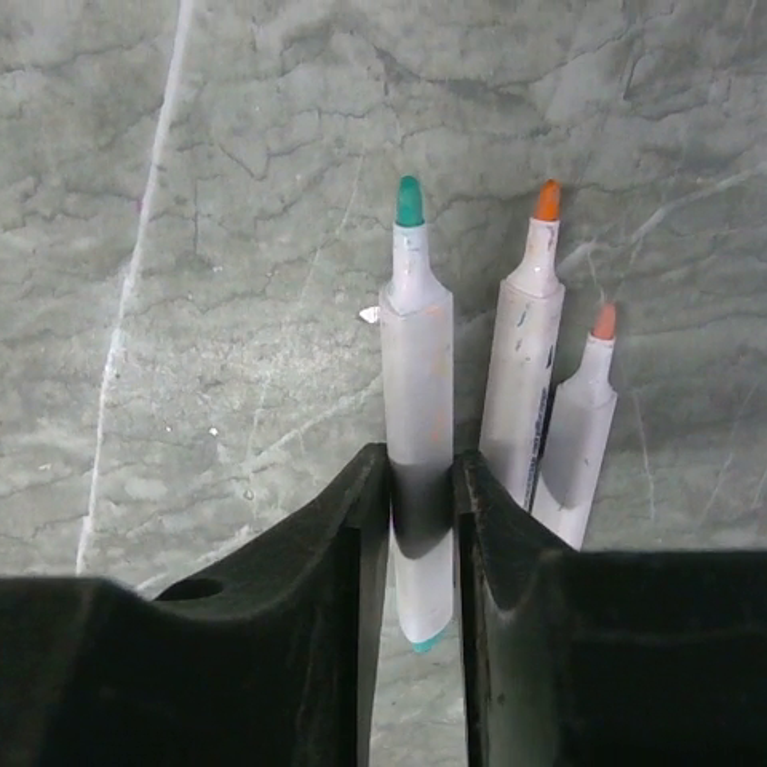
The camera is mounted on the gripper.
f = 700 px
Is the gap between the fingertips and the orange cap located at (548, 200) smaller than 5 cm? Nope.
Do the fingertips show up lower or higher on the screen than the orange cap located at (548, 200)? Lower.
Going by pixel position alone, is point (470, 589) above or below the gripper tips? Below.
